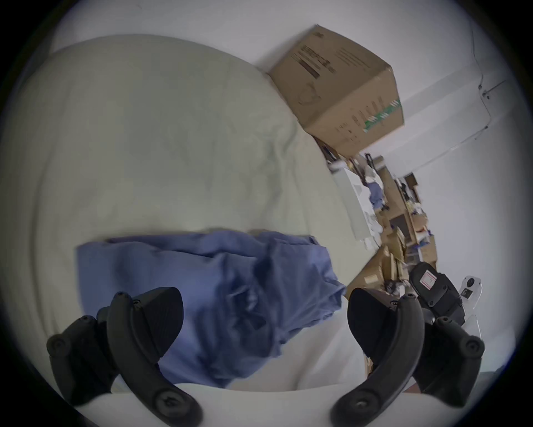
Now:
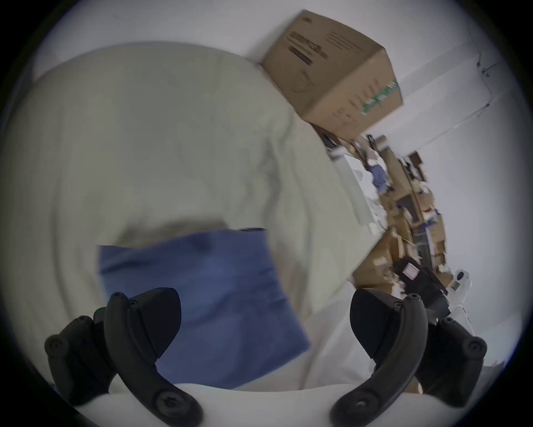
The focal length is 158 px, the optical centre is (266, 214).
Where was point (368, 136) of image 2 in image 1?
[366, 155]
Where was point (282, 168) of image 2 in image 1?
[283, 172]
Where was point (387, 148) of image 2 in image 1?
[384, 168]
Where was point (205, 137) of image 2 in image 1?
[209, 131]
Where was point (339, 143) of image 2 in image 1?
[339, 158]
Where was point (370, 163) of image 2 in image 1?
[367, 180]
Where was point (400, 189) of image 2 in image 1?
[395, 208]
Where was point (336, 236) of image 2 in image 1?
[333, 247]
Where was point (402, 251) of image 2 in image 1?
[394, 270]
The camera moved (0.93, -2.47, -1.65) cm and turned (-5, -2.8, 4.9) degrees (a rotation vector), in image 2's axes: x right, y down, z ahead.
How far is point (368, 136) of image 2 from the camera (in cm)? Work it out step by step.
Match in image 1: (366, 155)
Lens distortion: too large to triangulate
Depth ≈ 116.2 cm
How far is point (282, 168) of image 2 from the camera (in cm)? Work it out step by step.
Match in image 1: (283, 172)
Lens distortion: small
Without the rotation = (283, 172) rotated by (5, 2.8, -4.9) degrees = (287, 155)
Shift in y = 155 - 168 = -13 px
Pixels from centre = 155 - 214 = -59 px
Depth = (focal length × move down - pixels from centre × move ahead) / shift = (158 × (-2.47) - (-59) × (-1.65)) / (-13) = (-390.26 - 97.35) / (-13) = -487.61 / (-13) = 37.5 cm
